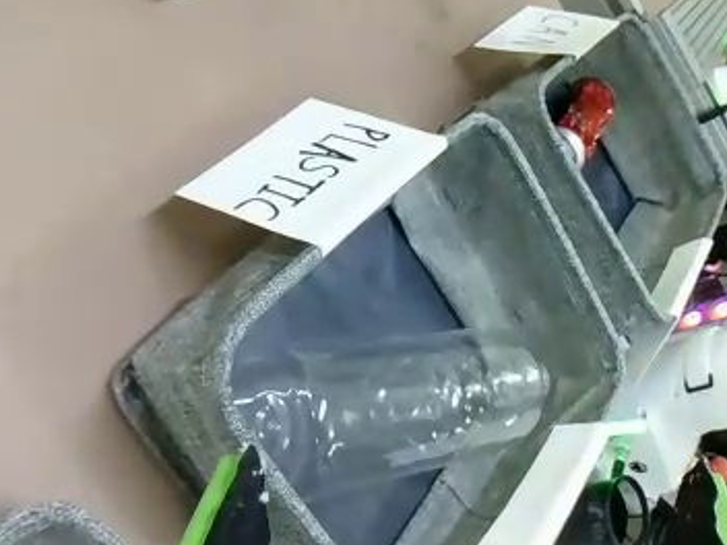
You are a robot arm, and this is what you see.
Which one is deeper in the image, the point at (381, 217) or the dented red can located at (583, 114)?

The dented red can located at (583, 114) sits farther back.

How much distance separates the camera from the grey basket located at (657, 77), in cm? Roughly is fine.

Close to 72 centimetres.

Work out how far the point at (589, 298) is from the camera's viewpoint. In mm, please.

Approximately 508 millimetres.

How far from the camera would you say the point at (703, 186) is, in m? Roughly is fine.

Around 0.75 metres.

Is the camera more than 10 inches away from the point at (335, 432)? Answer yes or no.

yes

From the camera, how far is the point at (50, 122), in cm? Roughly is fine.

Somewhere near 38 centimetres.

